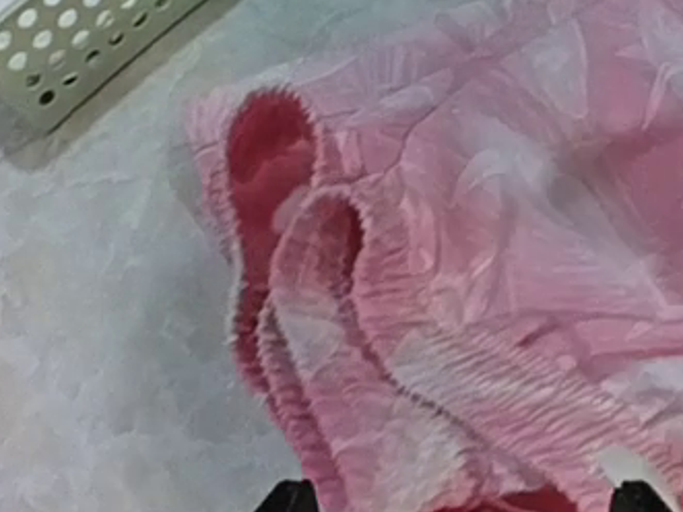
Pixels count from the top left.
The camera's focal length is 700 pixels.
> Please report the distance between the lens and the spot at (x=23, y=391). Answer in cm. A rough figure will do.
about 29 cm
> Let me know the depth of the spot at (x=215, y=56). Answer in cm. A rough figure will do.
about 34 cm
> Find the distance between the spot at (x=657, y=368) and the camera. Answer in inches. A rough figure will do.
about 8 in
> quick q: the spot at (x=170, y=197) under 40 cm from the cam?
yes
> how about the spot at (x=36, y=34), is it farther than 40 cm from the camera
no
